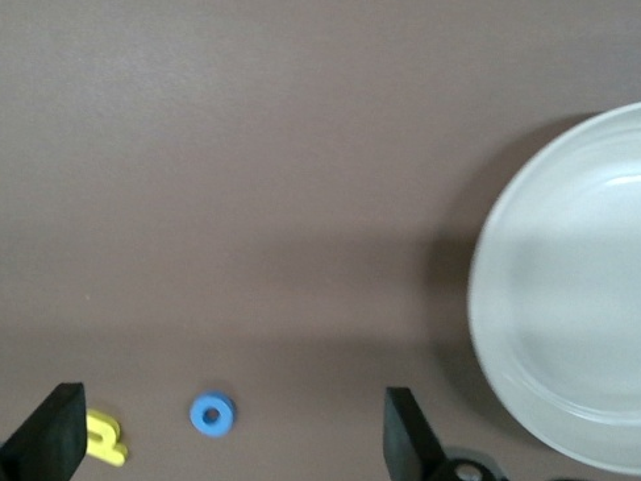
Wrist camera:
How far sideways must you move the gripper to be aligned with the plate at column 581, row 280, in cm?

18.3 cm to the right

Give the up/down error between the gripper's forward axis and the plate at column 581, row 280, measured in the wrist camera view. [cm]

0.9 cm up

Quick check: fingertips to the plate at column 581, row 280, along the approach axis, how far, in cm?

around 11.7 cm

